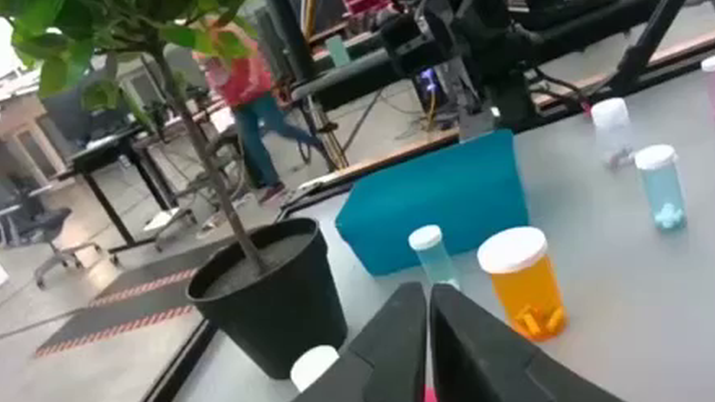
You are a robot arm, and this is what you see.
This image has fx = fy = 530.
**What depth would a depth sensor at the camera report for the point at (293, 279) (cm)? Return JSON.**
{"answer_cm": 37.5}

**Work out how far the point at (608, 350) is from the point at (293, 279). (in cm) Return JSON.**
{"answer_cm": 20.8}

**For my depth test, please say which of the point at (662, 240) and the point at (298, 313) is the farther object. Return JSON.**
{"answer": "point at (298, 313)"}

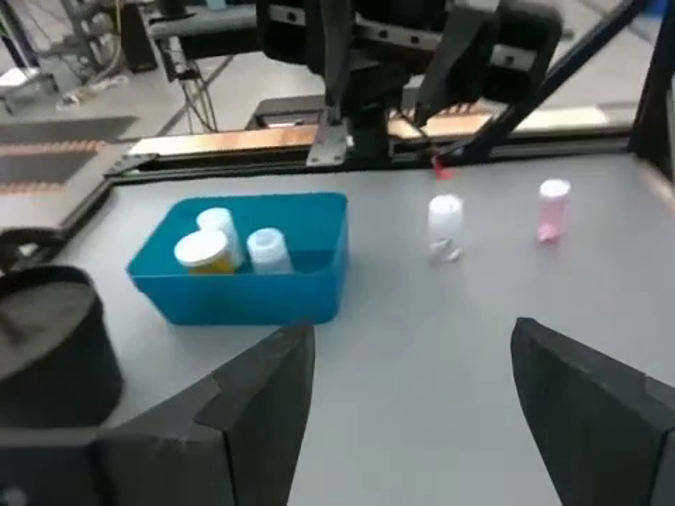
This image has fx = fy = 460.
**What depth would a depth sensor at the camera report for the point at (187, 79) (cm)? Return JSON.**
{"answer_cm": 96.2}

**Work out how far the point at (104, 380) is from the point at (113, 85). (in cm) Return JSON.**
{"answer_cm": 428.5}

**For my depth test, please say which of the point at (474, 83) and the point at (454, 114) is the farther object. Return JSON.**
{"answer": "point at (454, 114)"}

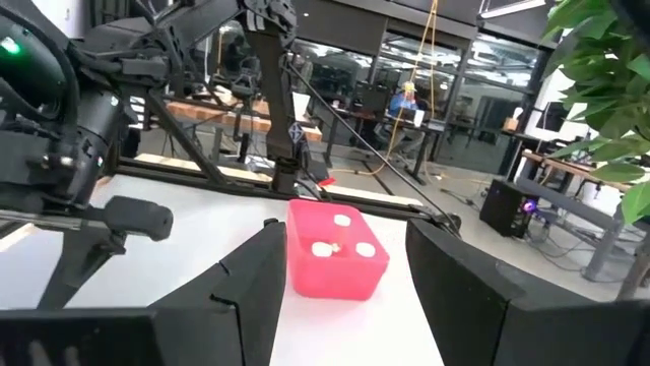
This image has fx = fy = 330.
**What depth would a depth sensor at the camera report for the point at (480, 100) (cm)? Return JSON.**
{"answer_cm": 477.2}

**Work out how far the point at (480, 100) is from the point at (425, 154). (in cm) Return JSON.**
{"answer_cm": 111.8}

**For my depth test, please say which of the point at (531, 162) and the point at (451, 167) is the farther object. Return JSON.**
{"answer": "point at (451, 167)"}

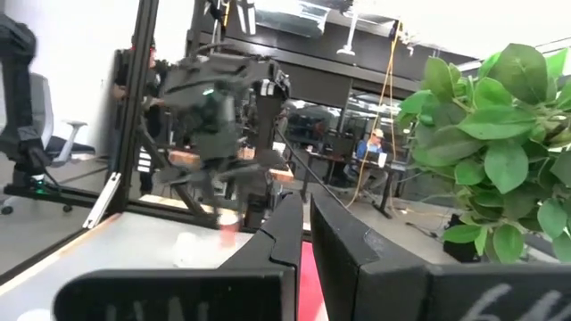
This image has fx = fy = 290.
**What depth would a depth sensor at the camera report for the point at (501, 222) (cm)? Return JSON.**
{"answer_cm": 24.1}

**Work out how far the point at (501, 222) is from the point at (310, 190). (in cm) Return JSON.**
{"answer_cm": 436.7}

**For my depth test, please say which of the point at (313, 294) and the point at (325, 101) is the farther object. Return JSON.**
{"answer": "point at (325, 101)"}

